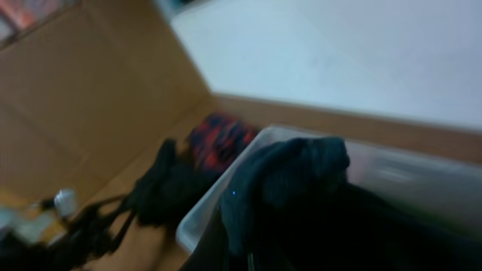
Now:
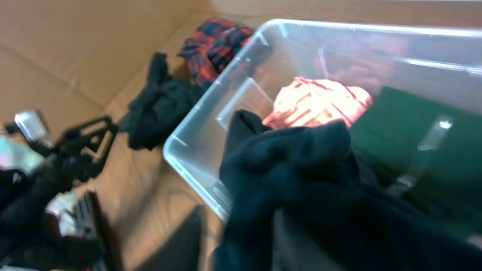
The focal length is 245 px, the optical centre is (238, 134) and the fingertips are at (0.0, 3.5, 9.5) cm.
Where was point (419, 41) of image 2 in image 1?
[376, 160]
